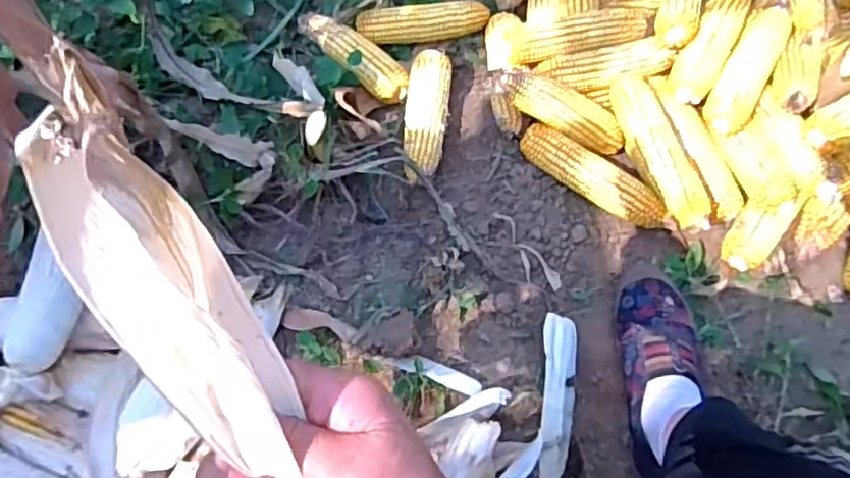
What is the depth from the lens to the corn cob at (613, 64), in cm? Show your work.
Opposite edges: (547, 76), (674, 51)
Actual size parallel to the image plane ≈ 16.5 cm
Size in the image = √((674 − 547)² + (76 − 51)²) = 129 px
Focal length ≈ 680 px
Depth = focal length × actual size / size in the image = 680 × 16.5 / 129 = 87.0 cm
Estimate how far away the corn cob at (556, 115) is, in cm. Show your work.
Opposite edges: (501, 76), (624, 142)
Actual size parallel to the image plane ≈ 17.5 cm
Size in the image = √((624 − 501)² + (142 − 76)²) = 140 px
Depth = focal length × actual size / size in the image = 680 × 17.5 / 140 = 85.0 cm
